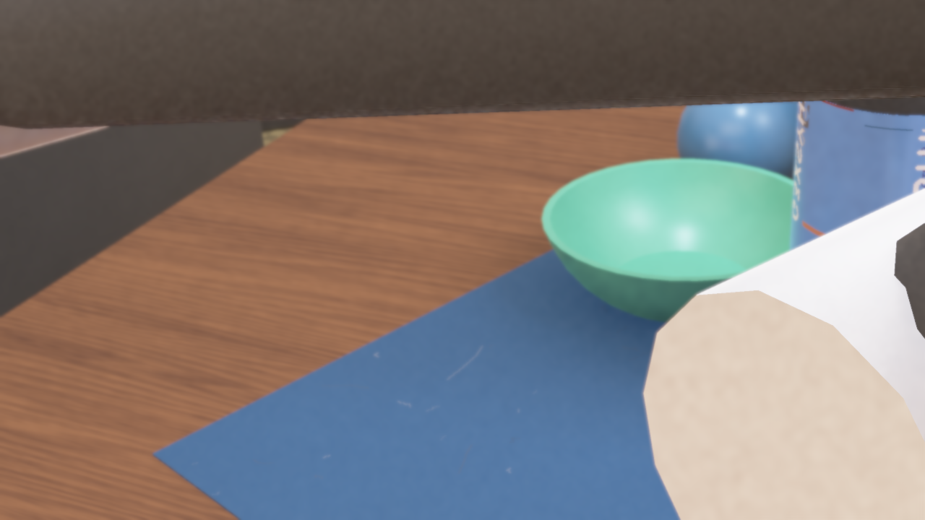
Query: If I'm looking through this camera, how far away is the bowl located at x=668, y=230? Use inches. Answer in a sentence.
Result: Along the camera's viewing axis, the bowl located at x=668, y=230 is 21.4 inches out.
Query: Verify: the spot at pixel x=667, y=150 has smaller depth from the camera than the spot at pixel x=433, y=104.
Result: no
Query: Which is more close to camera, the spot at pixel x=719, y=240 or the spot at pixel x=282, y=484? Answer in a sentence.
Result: Between the spot at pixel x=719, y=240 and the spot at pixel x=282, y=484, the one more in the foreground is the spot at pixel x=282, y=484.
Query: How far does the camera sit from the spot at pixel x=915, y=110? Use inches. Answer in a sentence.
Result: The image puts the spot at pixel x=915, y=110 at a depth of 14.2 inches.
